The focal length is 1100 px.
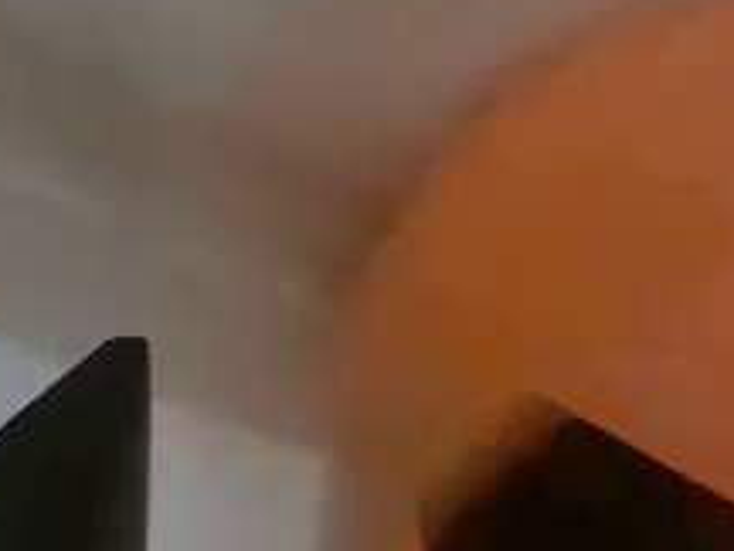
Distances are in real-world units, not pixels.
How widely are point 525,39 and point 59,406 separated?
58 millimetres

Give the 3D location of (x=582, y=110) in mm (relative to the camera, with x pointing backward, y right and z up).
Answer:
(-118, 21, 17)

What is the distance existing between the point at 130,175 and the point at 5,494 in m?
0.049

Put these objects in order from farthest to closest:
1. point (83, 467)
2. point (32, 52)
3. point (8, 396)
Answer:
point (8, 396) → point (32, 52) → point (83, 467)

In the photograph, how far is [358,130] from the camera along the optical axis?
11.5 cm

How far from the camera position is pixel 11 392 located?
5.03 inches

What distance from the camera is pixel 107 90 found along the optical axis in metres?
0.106

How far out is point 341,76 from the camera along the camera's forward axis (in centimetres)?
11.1

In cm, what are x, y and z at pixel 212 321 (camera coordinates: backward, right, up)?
(-12.7, -1.8, -0.5)

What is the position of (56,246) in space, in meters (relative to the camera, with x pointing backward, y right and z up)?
(-0.116, -0.034, 0.003)

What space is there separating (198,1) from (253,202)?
2.4 centimetres

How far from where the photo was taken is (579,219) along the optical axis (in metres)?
0.124

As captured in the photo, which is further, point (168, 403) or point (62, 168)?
point (168, 403)

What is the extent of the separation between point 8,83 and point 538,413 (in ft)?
0.189

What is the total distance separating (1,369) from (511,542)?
0.218 ft

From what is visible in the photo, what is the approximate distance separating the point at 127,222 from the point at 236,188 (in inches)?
0.48

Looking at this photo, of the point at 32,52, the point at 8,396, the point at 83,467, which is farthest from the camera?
the point at 8,396

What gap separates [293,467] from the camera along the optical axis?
14.4cm

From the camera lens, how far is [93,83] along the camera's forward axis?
0.106m

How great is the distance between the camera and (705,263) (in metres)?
0.130

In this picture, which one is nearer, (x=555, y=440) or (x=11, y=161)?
(x=555, y=440)

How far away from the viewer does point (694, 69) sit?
0.383ft

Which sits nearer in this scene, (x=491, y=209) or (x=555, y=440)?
(x=555, y=440)
